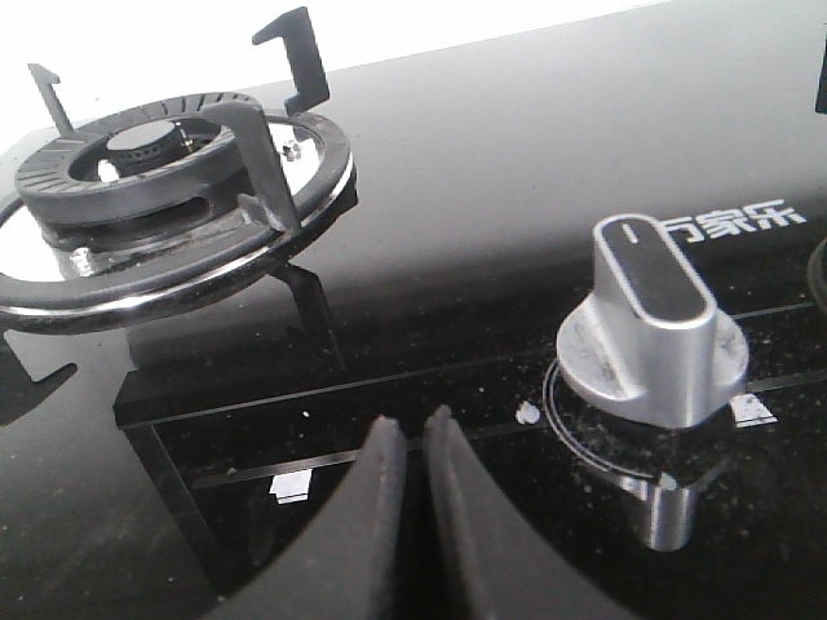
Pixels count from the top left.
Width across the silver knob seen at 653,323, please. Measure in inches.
~1.6 in.
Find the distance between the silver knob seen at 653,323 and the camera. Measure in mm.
~134 mm.
